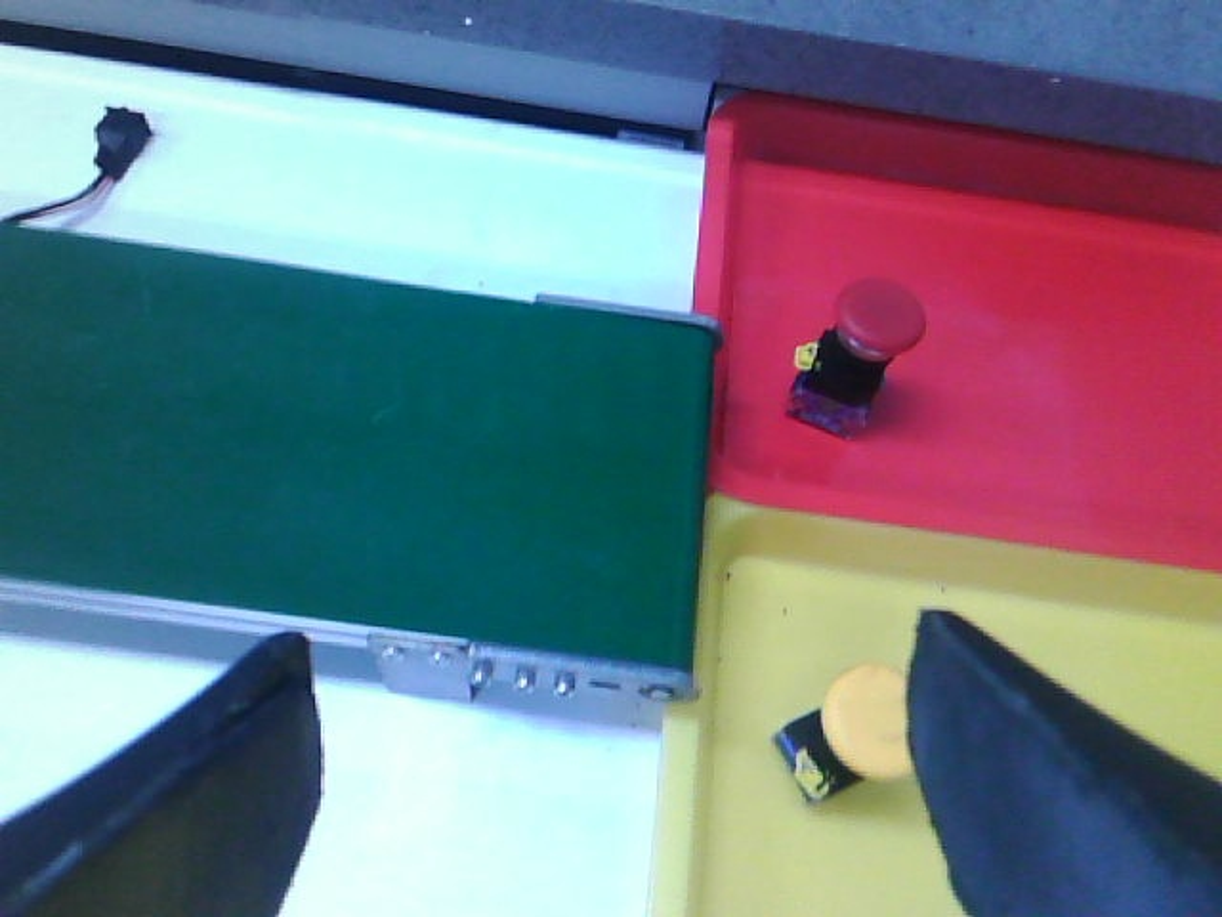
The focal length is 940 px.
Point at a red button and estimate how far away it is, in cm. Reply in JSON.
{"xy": [881, 316], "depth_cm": 38.8}
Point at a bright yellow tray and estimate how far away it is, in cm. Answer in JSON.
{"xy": [808, 597], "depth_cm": 40.8}
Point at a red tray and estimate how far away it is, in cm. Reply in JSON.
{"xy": [1051, 415], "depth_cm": 46.3}
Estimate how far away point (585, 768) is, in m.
0.37
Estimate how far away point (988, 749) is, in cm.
9.5
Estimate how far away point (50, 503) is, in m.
0.33
